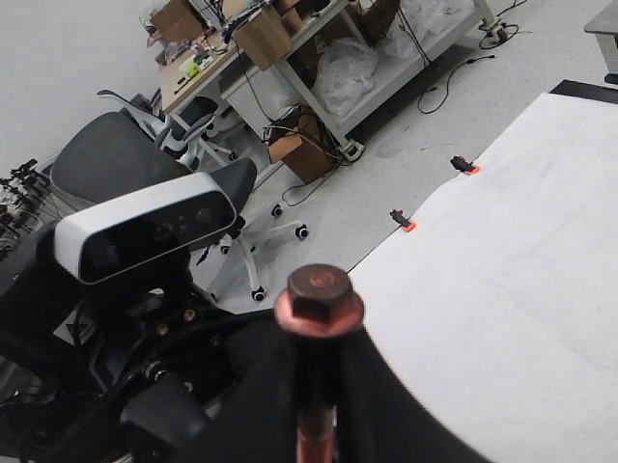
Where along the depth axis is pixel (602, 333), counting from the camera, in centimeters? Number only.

45.9

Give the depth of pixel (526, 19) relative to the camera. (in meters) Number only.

2.413

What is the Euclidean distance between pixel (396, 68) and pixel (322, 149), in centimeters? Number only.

59.3

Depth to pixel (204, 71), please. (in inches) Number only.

104.0

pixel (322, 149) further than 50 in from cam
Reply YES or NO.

YES

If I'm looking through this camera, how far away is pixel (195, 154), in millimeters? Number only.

3100

